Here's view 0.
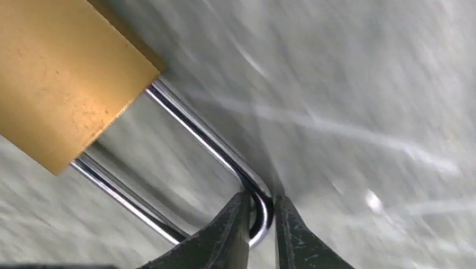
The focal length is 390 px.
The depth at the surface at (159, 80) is 134 millimeters.
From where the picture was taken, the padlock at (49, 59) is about 115 millimeters away.
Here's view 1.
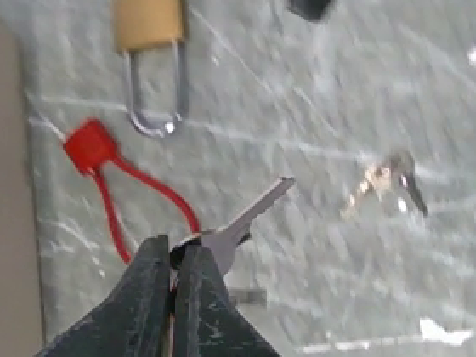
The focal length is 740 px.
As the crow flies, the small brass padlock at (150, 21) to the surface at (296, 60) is 117 millimeters.
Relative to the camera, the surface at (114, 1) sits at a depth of 575 millimeters.
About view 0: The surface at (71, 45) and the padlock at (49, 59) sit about 8 millimeters from each other.
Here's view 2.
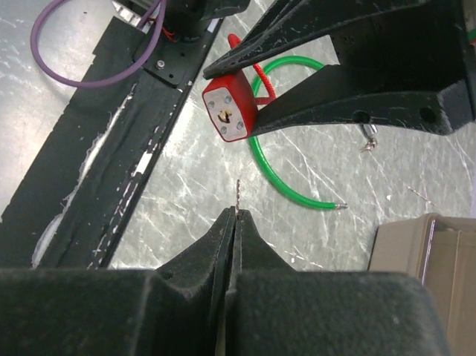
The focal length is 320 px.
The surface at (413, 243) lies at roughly 509 millimeters from the camera.
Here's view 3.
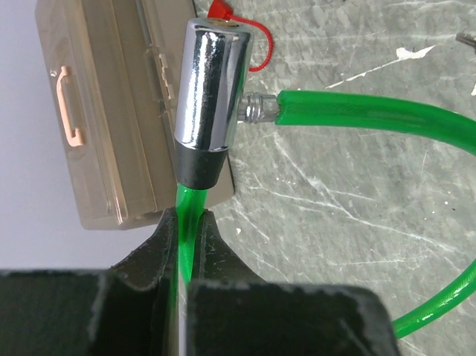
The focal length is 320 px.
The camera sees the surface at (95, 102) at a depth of 428 millimeters.
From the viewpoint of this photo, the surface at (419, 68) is 328 millimeters away.
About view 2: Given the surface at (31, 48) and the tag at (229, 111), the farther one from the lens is the surface at (31, 48).
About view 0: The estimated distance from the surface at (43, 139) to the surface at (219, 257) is 71 millimeters.
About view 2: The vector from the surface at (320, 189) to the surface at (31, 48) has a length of 458 millimeters.
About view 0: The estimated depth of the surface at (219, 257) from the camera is 84 millimeters.
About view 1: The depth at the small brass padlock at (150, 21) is 551 millimeters.
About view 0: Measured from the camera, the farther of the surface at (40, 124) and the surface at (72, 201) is the surface at (72, 201).
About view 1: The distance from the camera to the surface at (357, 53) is 505 millimeters.
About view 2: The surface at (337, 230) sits 561 millimeters from the camera.
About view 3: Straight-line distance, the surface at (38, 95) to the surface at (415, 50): 645 millimeters.
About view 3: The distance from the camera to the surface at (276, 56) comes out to 445 millimeters.
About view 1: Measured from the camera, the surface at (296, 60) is 520 millimeters away.
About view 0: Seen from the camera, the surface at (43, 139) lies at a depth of 123 millimeters.
